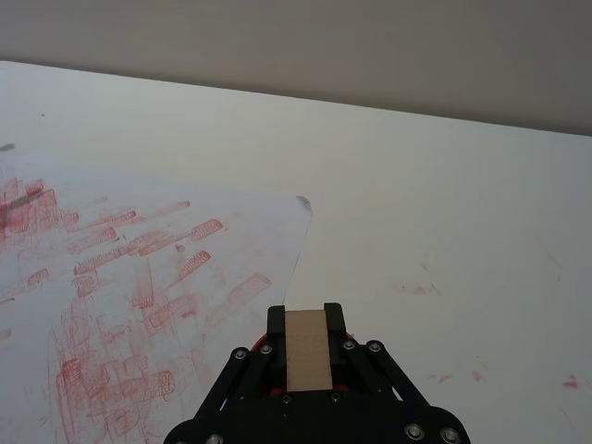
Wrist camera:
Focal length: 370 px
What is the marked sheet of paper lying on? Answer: A white tabletop
Checking: how far is the spot at pixel [90, 240] from my camera right now? Answer: around 24.7 centimetres
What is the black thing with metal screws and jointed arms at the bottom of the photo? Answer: It is a robotic gripper.
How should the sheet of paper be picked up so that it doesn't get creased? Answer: Lift it gently by an edge or corner, without bending or crumpling it.
The spot at pixel [364, 125] closer than 60 centimetres to the lens? Write 1 for yes and 0 for no. Answer: 1
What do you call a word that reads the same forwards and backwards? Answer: A word that reads the same in both directions is called a palindrome.
